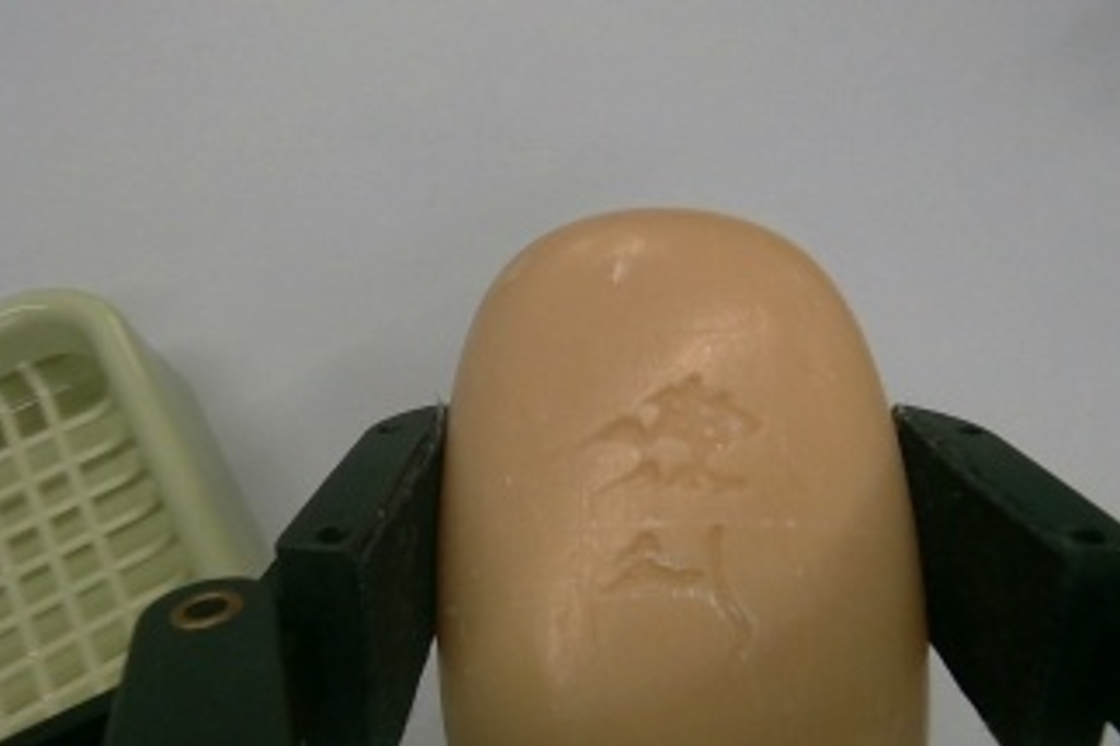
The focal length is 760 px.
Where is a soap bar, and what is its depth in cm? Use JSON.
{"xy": [684, 626], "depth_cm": 7.4}
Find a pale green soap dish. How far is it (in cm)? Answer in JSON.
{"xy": [46, 494], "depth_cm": 16.4}
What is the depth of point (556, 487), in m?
0.081
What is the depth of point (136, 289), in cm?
20.9
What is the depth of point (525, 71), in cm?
25.8
